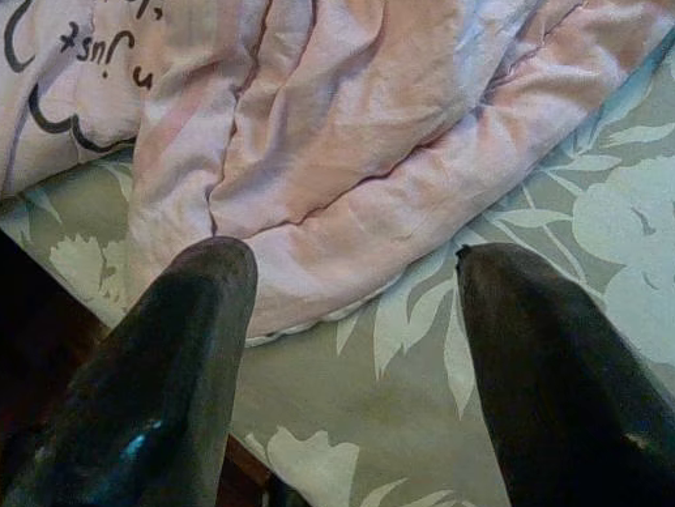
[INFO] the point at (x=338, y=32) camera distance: 21.4 centimeters
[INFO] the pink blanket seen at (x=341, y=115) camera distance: 22.1 centimeters
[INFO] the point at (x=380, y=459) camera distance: 25.2 centimeters
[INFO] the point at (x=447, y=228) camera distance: 24.5 centimeters
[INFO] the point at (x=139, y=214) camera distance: 22.5 centimeters
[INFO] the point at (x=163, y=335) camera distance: 6.5 centimeters
